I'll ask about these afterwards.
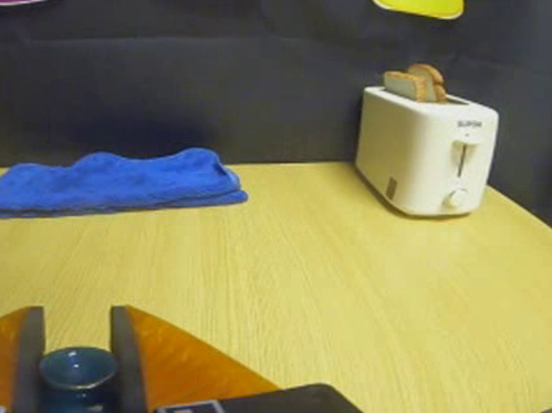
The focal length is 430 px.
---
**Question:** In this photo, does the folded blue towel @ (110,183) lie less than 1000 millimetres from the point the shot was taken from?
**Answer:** yes

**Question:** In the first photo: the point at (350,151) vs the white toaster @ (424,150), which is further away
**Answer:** Of the point at (350,151) and the white toaster @ (424,150), the camera is farther from the point at (350,151).

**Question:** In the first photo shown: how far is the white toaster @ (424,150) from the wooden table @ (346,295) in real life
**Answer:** The distance of the wooden table @ (346,295) from the white toaster @ (424,150) is about 227 millimetres.

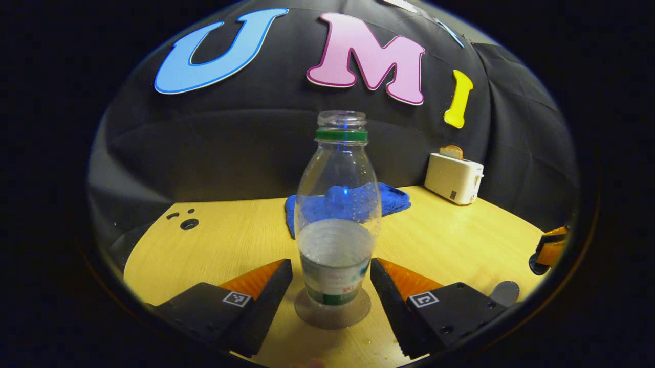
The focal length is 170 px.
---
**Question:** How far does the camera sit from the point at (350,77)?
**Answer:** The point at (350,77) is at a depth of 317 millimetres.

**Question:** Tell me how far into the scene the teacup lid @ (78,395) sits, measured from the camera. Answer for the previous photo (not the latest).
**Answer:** The distance from the camera to the teacup lid @ (78,395) is 90 millimetres.

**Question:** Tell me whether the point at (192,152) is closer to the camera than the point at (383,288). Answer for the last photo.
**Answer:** no

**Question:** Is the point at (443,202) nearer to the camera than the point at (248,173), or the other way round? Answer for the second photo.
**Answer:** Between the point at (443,202) and the point at (248,173), the nearer to the camera turns out to be the point at (248,173).

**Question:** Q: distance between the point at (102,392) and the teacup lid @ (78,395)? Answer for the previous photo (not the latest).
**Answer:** The point at (102,392) and the teacup lid @ (78,395) are 6 millimetres apart.

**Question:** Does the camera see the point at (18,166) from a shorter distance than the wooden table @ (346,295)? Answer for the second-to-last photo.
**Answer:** no

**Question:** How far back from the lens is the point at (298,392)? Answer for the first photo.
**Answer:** The point at (298,392) lies at roughly 89 millimetres from the camera.

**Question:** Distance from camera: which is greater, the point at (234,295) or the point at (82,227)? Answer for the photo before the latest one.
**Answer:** Of the point at (234,295) and the point at (82,227), the more remote from the camera is the point at (82,227).

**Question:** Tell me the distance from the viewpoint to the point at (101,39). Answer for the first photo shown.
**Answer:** The camera is separated from the point at (101,39) by 473 millimetres.

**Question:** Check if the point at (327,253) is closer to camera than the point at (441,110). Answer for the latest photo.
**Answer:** yes

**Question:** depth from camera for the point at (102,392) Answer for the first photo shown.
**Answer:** The point at (102,392) lies at roughly 95 millimetres from the camera.

